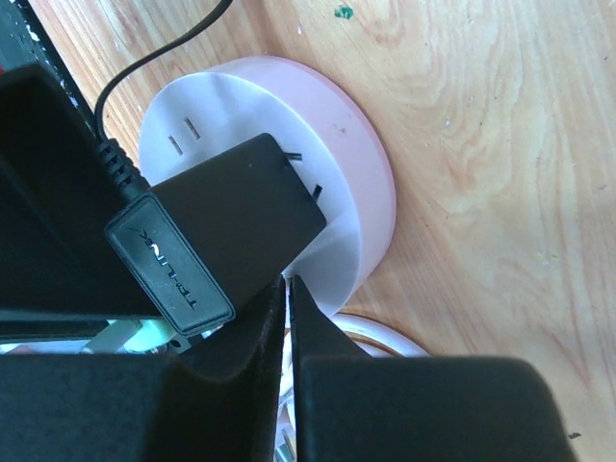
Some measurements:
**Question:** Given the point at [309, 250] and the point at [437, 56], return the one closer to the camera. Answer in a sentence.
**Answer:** Of the point at [309, 250] and the point at [437, 56], the shallower in depth is the point at [437, 56].

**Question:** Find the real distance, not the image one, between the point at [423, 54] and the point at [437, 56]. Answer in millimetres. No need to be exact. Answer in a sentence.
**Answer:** A straight line from the point at [423, 54] to the point at [437, 56] would be 4 mm long.

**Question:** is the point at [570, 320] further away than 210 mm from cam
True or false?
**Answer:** False.

